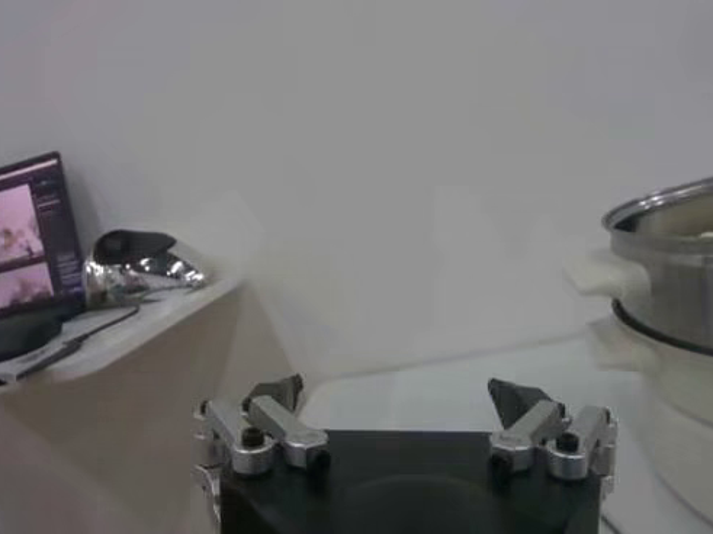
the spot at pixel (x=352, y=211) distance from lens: 72.1 centimeters
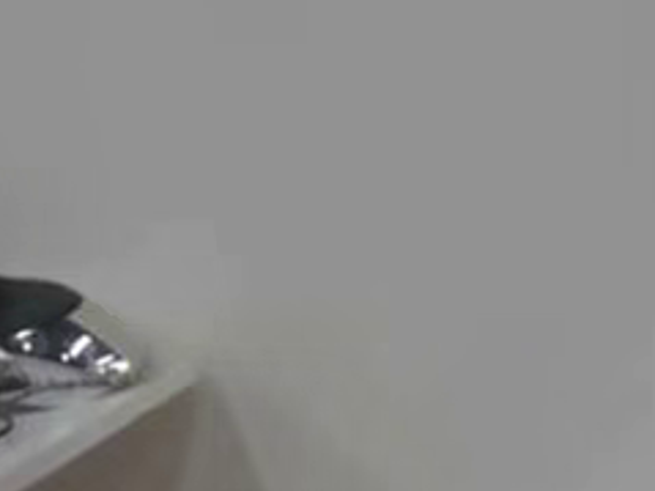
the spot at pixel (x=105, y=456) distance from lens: 81.3 centimeters
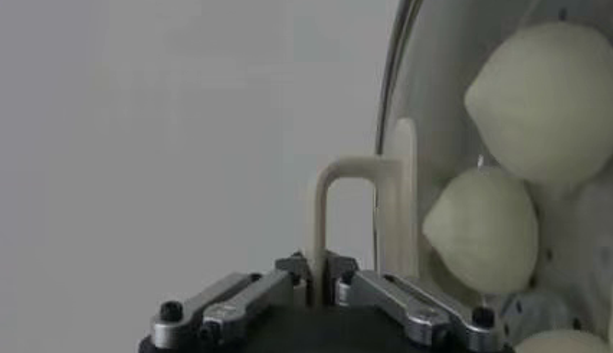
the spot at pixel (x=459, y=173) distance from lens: 30.2 centimeters
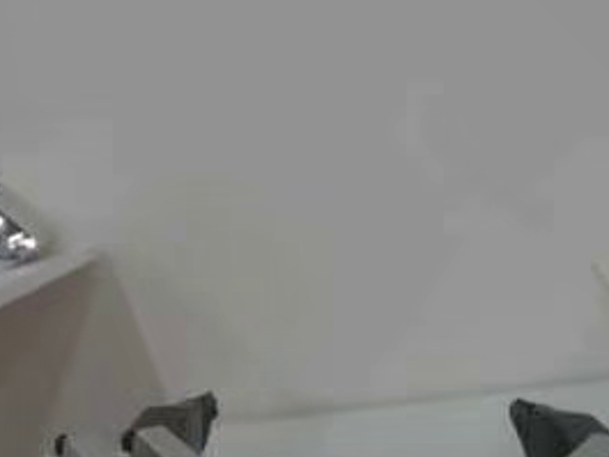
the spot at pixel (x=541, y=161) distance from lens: 68.7 centimeters
